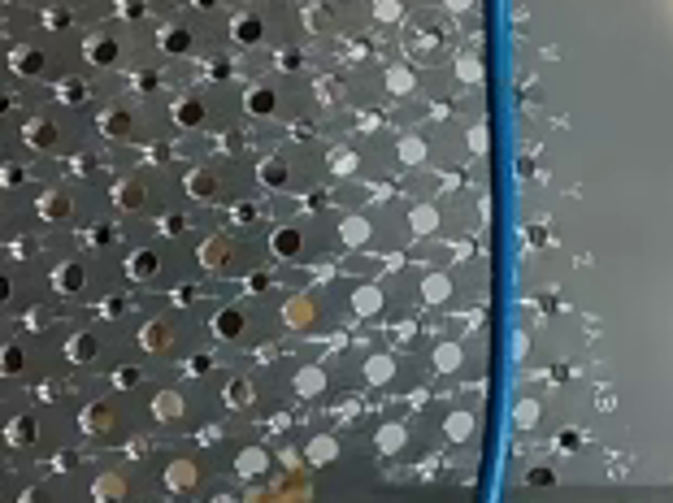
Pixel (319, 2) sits 38 centimetres from the camera.
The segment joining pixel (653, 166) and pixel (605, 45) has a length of 4 centimetres.
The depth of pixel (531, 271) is 37 centimetres.
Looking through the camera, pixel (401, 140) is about 37 centimetres away.
